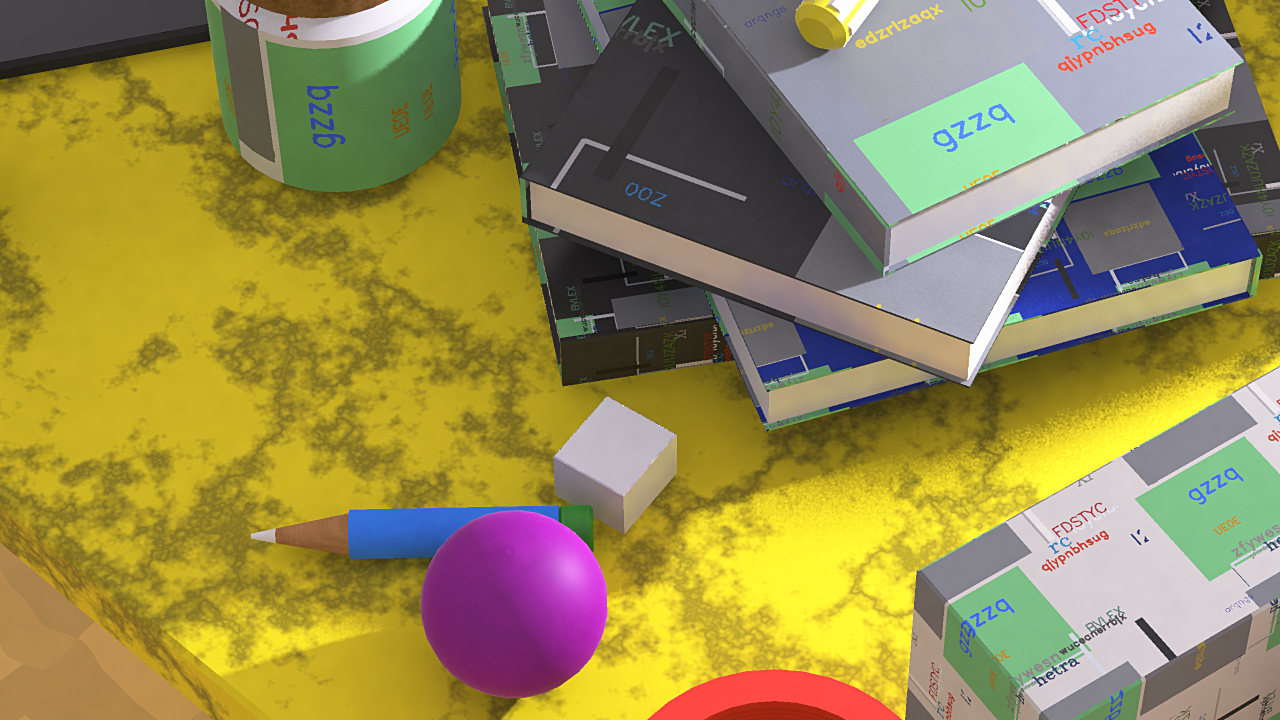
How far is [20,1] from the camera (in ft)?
4.494

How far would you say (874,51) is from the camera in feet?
4.053

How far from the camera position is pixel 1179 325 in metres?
1.286

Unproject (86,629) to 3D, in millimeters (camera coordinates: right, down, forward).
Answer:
(-275, 134, 1946)

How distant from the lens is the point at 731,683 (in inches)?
46.27

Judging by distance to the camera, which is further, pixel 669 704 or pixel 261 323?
pixel 261 323

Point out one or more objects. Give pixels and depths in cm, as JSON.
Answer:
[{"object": "block", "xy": [615, 464], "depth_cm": 122.9}]

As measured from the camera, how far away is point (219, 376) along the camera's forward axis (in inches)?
50.33

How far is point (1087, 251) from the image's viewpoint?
4.090ft

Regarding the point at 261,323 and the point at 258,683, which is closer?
the point at 258,683

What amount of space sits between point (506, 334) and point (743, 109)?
0.362ft

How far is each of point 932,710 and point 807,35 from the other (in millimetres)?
296

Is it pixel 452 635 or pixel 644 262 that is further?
pixel 644 262

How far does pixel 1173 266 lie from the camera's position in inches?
48.92

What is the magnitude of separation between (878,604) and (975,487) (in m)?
0.055

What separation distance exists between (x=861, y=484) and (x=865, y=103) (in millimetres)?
123

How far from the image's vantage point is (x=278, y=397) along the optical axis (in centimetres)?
127.3

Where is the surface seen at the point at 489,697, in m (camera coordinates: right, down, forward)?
(-0.046, 0.103, 1.202)
